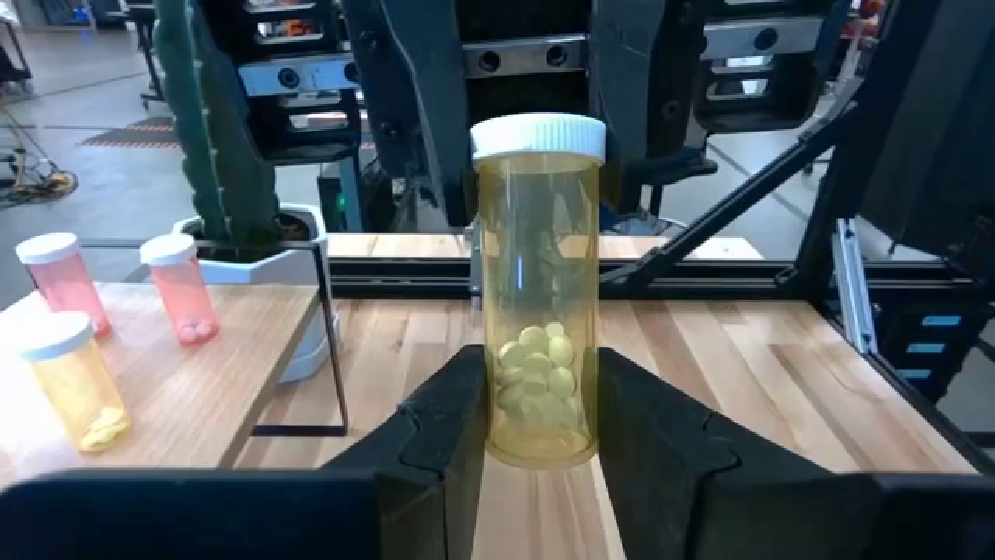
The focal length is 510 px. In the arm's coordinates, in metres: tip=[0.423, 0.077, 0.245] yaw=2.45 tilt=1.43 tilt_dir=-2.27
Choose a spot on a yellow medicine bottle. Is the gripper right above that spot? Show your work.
Yellow medicine bottle: pixel (537, 148)
Going straight down, the gripper lands at: (547, 372)
Gap right in the picture ~ -0.003 m
Gap up in the picture ~ 0.005 m
Picture right, in the arm's axes = (cos(yaw), sin(yaw)) = (cos(2.45), sin(2.45)) = (-0.770, 0.638)
Picture up, in the arm's axes = (-sin(yaw), cos(yaw)) = (-0.638, -0.770)
Move = gap right * picture right + gap up * picture up = -0.003 * (-0.770, 0.638) + 0.005 * (-0.638, -0.770) = (-0.001, -0.006) m
Target = tip + move = (0.423, 0.077) + (-0.001, -0.006) = (0.422, 0.071) m
Length of the move = sqrt((-0.001)**2 + (-0.006)**2) = 0.006 m
Lined up (within 0.02 m)? 0.006 < 0.02, so yes
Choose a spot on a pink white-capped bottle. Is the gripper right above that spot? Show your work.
Pink white-capped bottle: pixel (167, 251)
Going straight down, the gripper lands at: (547, 372)
Gap right in the picture ~ -0.195 m
Gap up in the picture ~ 0.165 m
Picture right, in the arm's axes = (cos(yaw), sin(yaw)) = (cos(2.45), sin(2.45)) = (-0.770, 0.638)
Picture up, in the arm's axes = (-sin(yaw), cos(yaw)) = (-0.638, -0.770)
Move = gap right * picture right + gap up * picture up = -0.195 * (-0.770, 0.638) + 0.165 * (-0.638, -0.770) = (0.045, -0.251) m
Target = tip + move = (0.423, 0.077) + (0.045, -0.251) = (0.468, -0.174) m
Length of the move = sqrt(0.045**2 + (-0.251)**2) = 0.255 m
Lined up (within 0.02 m)? 0.255 >= 0.02, so no
